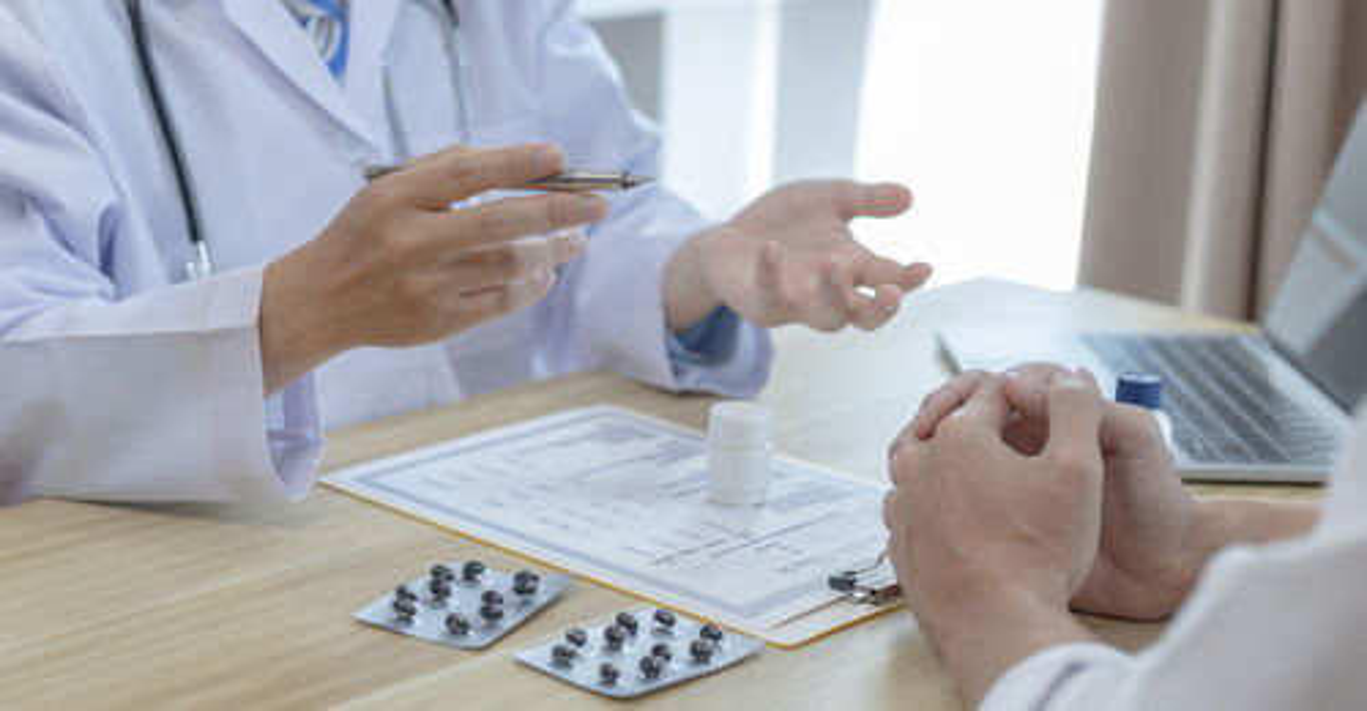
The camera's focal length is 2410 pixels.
Camera distance of the silver pen at (550,179)? (Unit: centimeters) Reply in plain English. -> 107.6 centimeters.
Planning a pinch grasp on the white pill bottle at (739,452): how wide is it? (Unit: centimeters) Reply in plain English. -> The white pill bottle at (739,452): about 2.9 centimeters.
The silver pen at (550,179), length end to end? (Unit: centimeters) Reply in plain English. -> Looks like 12.8 centimeters.
In the real world, how long is the blister pack at (638,652)? (Unit: centimeters) Reply in plain English. -> Roughly 9.7 centimeters at its longest.
